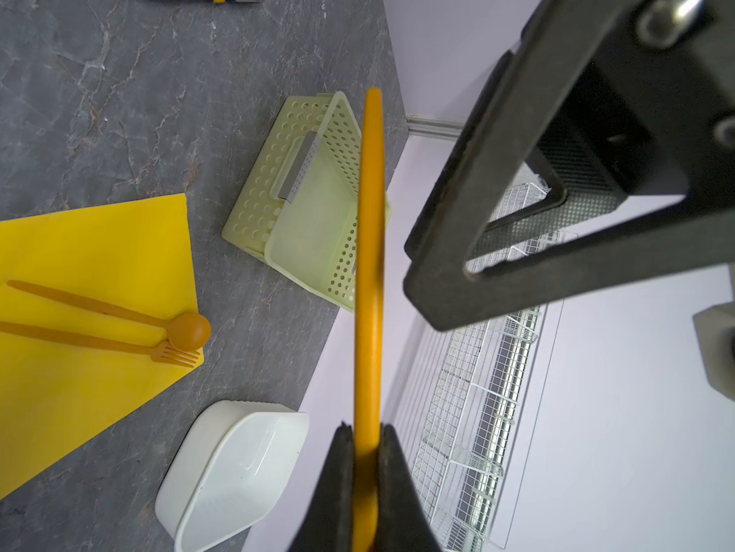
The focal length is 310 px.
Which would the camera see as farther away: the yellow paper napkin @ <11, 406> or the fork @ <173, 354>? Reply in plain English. Of the two, the yellow paper napkin @ <11, 406> and the fork @ <173, 354>, the farther is the fork.
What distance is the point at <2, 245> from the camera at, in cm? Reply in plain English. The z-distance from the camera to the point at <2, 245> is 20.1 cm.
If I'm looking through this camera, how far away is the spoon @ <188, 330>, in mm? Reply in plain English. The distance from the camera to the spoon @ <188, 330> is 337 mm.
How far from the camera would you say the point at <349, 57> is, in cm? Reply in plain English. The point at <349, 57> is at a depth of 48.8 cm.
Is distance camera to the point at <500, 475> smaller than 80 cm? Yes
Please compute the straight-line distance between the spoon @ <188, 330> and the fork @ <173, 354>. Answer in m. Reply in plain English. The vector from the spoon @ <188, 330> to the fork @ <173, 354> has a length of 0.032 m.
